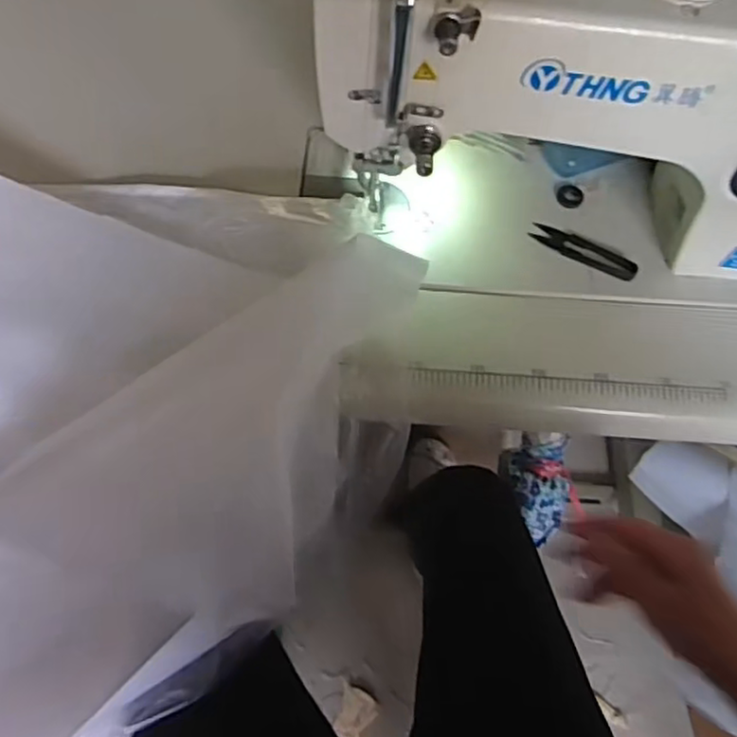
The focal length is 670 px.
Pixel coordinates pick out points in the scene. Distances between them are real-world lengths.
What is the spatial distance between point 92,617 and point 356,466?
226mm

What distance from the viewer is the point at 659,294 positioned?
58.3 cm

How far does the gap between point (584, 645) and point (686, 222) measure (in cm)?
83.9

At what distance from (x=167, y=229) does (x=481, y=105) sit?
272 mm

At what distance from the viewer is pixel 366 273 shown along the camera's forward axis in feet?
1.713

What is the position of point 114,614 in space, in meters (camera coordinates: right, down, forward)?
(-0.179, 0.173, 0.470)

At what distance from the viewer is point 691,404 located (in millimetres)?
549

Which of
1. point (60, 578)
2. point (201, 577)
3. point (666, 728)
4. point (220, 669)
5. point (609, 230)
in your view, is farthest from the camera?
point (666, 728)

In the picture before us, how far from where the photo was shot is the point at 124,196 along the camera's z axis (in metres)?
0.598

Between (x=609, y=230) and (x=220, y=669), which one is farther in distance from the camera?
(x=609, y=230)

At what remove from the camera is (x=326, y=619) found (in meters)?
1.156

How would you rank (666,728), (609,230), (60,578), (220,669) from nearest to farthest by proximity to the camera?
(60,578) → (220,669) → (609,230) → (666,728)

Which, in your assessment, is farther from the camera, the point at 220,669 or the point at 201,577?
the point at 220,669

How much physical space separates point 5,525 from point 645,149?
0.504 meters

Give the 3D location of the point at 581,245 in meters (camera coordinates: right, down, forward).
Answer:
(0.194, -0.112, 0.606)

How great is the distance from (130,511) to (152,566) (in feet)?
0.150

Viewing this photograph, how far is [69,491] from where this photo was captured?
1.468 feet

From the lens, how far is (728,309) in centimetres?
58.9

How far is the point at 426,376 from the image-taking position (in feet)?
1.779

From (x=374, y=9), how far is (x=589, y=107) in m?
0.158

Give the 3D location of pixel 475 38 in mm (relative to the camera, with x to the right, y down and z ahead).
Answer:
(66, -203, 409)

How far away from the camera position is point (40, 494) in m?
0.441

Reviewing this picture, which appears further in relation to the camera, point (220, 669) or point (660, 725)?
point (660, 725)
